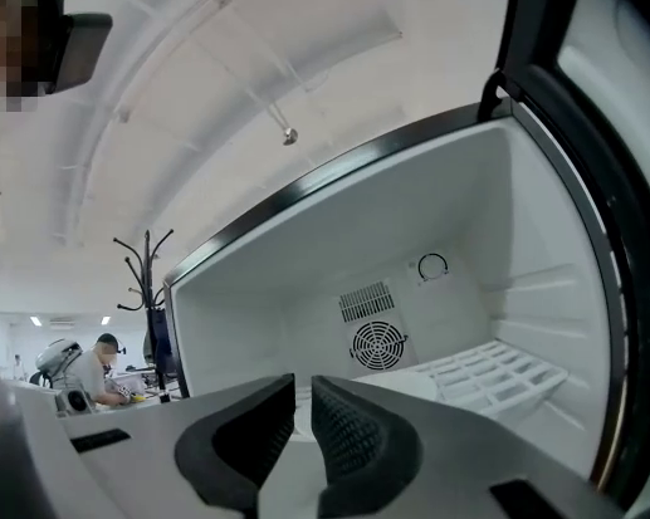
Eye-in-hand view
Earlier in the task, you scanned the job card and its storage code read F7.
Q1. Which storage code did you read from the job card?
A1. The storage code on the job card was F7.

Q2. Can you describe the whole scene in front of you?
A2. My two dark gripper fingers are in front of an open, white-lined compartment that looks like the inside of a fridge, with a round vent on its back wall and a white slatted shelf. To the left is a bright room with a white ceiling, a black coat stand and a person in a cap and light top working at a table.

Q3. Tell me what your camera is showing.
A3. It shows my open gripper facing a white-lined, fridge-like compartment in a bright white room, with a person working in the background.

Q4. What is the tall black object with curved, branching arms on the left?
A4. It's a coat stand.

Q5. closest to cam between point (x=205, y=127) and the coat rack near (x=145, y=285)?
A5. Point (x=205, y=127) and the coat rack near (x=145, y=285) differ in depth, and the closer of them is the coat rack near (x=145, y=285).

